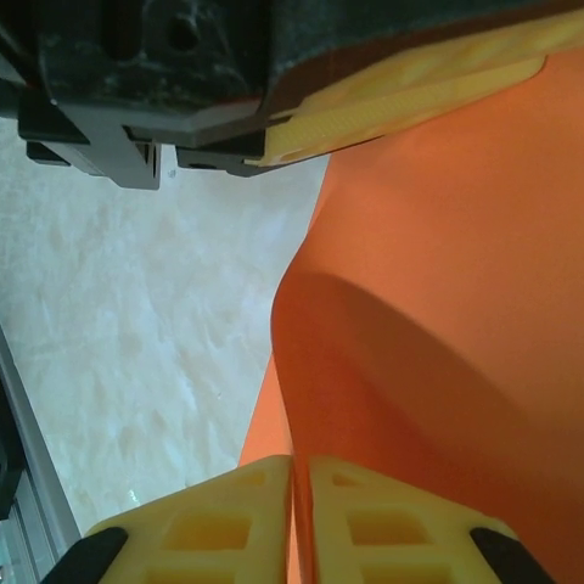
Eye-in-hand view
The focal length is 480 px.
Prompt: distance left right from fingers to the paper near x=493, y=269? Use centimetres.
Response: I'd say 3.9 centimetres right.

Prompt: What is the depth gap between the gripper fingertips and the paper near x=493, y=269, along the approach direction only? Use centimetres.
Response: That'd be 2.1 centimetres.

